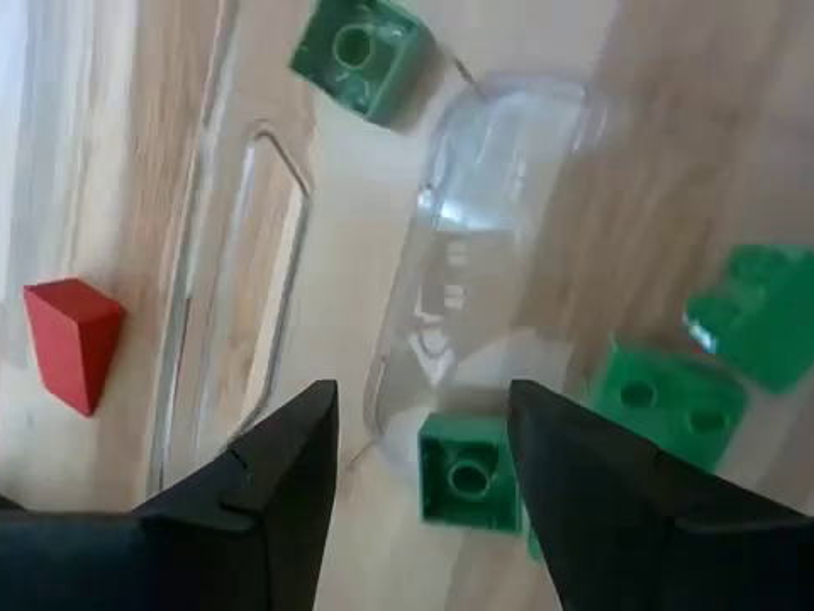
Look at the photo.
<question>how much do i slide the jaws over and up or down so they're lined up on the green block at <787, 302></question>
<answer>Right by 9.0 centimeters and up by 1.3 centimeters</answer>
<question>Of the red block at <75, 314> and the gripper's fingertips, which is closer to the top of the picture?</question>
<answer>The red block at <75, 314></answer>
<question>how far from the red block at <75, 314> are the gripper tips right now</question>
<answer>17.0 centimeters</answer>
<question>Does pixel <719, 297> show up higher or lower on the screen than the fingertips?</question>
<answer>Higher</answer>
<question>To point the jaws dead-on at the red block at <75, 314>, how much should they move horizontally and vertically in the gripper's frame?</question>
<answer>Left by 12.8 centimeters and down by 2.1 centimeters</answer>
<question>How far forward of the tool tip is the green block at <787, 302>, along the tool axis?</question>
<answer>2.7 centimeters</answer>
